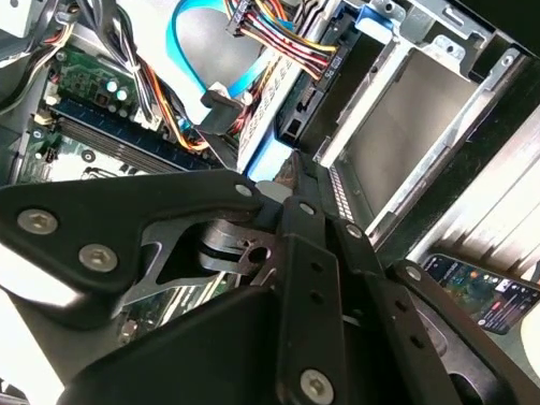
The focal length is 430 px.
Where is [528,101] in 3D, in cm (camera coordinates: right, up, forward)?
(11.8, 4.6, 19.2)

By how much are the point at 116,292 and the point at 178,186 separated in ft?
0.123

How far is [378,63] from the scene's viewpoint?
205 millimetres

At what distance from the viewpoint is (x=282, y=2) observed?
306 millimetres

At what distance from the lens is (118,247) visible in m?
0.077

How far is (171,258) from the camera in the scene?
0.107 m

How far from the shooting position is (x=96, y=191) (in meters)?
0.087

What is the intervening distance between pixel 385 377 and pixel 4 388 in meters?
0.350

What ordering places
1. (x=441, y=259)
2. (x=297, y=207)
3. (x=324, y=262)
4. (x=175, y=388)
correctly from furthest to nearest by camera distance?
(x=441, y=259) > (x=297, y=207) > (x=324, y=262) > (x=175, y=388)

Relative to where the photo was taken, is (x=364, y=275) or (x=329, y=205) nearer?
(x=364, y=275)

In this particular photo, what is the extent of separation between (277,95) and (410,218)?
9.5 centimetres

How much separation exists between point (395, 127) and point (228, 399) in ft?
0.910

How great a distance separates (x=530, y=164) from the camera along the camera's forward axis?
0.404 meters

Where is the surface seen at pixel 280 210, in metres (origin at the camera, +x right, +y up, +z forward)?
(0.003, -0.002, 0.122)

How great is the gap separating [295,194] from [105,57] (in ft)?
0.906

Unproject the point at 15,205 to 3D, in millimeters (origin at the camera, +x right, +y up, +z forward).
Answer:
(-44, -1, 73)

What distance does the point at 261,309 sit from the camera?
0.278 ft

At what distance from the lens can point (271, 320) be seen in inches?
3.19

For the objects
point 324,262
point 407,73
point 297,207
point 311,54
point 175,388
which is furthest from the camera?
point 407,73

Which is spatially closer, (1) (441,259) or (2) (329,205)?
(2) (329,205)

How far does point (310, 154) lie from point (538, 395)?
15.6 centimetres

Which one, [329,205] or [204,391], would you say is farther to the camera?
[329,205]

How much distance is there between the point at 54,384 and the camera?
6.3 cm
